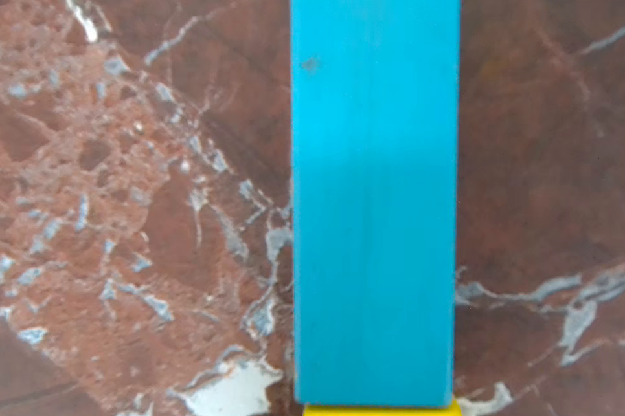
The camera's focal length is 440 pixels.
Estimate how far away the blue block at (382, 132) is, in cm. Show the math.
Physical size ≈ 2.9 cm
Edge pixels: (292, 132), (456, 132)
Size in pixels = 456 − 292 = 164 px
Distance from the camera = focal length × physical size / size in pixels = 440 × 2.9 / 164 = 7.8 cm
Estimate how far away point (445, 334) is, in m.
0.079
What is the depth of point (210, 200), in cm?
9.4
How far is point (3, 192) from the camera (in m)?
0.096
